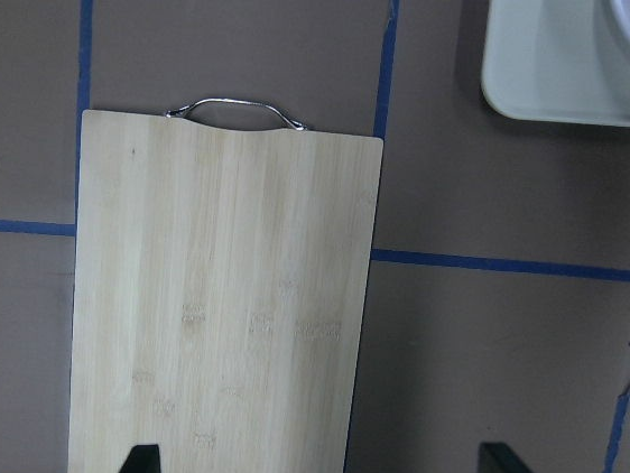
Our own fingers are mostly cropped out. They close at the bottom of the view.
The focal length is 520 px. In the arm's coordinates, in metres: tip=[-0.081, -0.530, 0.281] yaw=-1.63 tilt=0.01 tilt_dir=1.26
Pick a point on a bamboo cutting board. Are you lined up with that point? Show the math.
Bamboo cutting board: pixel (224, 240)
Going straight down, the gripper lands at: (294, 302)
Offset right in the picture: about -0.057 m
Offset up in the picture: about 0.054 m
Picture right, in the arm's axes = (cos(yaw), sin(yaw)) = (cos(-1.63), sin(-1.63)) = (-0.059, -0.998)
Picture up, in the arm's axes = (-sin(yaw), cos(yaw)) = (0.998, -0.059)
Move = offset right * picture right + offset up * picture up = -0.057 * (-0.059, -0.998) + 0.054 * (0.998, -0.059) = (0.057, 0.054) m
Goal = tip + move = (-0.081, -0.530) + (0.057, 0.054) = (-0.024, -0.476) m
Length of the move = sqrt(0.057^2 + 0.054^2) = 0.079 m
Lined up (within 0.02 m)? 0.079 >= 0.02, so no
